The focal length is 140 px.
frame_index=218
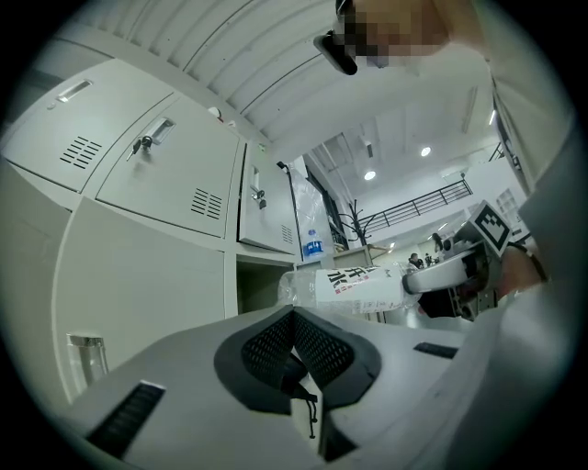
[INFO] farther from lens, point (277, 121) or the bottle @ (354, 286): Point (277, 121).
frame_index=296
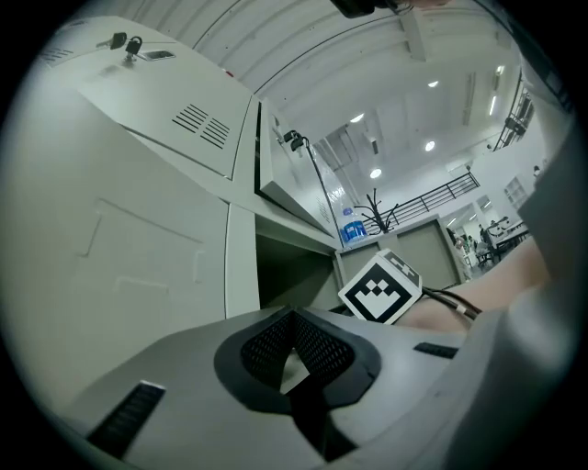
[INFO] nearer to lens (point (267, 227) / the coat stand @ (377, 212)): Point (267, 227).
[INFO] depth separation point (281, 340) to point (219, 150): 54 millimeters.
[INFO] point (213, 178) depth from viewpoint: 115 millimeters.
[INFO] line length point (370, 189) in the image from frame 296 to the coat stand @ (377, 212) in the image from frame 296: 5435 millimeters.
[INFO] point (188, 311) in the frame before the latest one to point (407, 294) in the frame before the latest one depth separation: 39 millimeters.
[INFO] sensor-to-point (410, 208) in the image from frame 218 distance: 4766 millimeters.
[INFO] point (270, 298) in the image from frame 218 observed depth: 583 millimeters.
